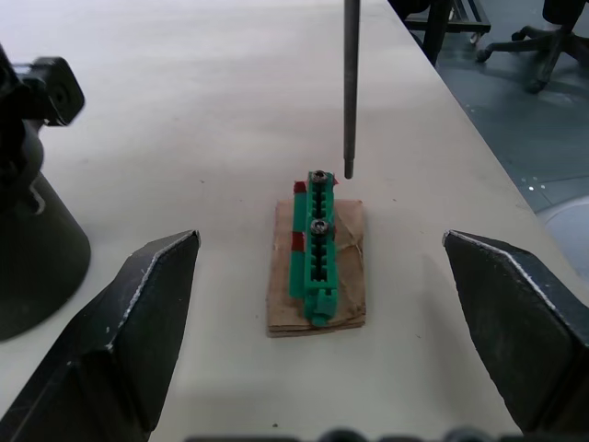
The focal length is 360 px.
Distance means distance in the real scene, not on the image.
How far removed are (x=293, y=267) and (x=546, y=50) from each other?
176.4 centimetres

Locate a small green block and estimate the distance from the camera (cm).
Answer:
[316, 250], 10.3 cm

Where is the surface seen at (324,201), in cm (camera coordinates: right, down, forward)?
(1.0, -0.5, 11.1)

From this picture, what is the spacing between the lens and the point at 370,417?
0.274 feet

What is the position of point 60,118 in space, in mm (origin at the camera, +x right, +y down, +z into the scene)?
(-53, -23, 81)

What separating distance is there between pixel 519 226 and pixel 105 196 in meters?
0.15

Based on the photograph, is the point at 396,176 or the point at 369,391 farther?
the point at 396,176

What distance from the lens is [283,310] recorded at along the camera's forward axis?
10.0 cm

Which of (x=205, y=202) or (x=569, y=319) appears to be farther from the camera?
(x=205, y=202)

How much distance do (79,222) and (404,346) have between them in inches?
4.51

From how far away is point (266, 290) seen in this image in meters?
0.11

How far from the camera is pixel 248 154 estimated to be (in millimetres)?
149

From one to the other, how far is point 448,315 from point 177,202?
0.10m

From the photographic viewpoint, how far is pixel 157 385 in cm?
7.2

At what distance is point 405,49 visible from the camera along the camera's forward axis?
0.684 ft

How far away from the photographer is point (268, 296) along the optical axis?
103 mm

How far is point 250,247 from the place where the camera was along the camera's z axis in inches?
4.65

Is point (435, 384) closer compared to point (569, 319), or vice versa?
point (569, 319)
